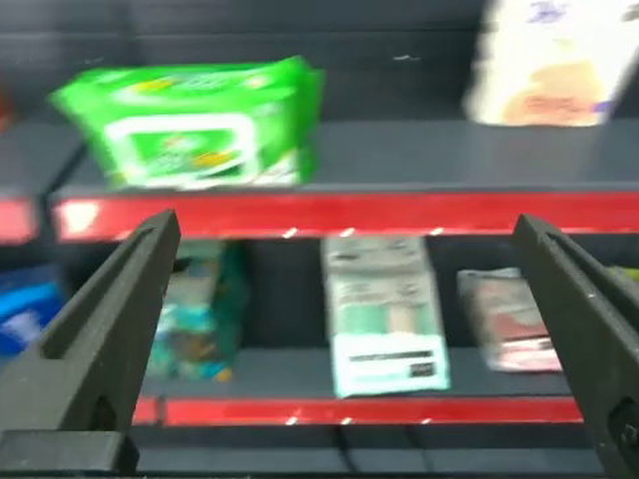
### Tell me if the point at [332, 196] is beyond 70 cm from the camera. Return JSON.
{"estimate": false}

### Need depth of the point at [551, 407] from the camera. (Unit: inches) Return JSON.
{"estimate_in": 27.9}

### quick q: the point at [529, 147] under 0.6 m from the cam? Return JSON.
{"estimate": true}

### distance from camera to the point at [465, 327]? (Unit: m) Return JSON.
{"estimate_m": 0.813}

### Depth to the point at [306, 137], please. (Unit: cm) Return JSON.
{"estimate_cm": 41.5}

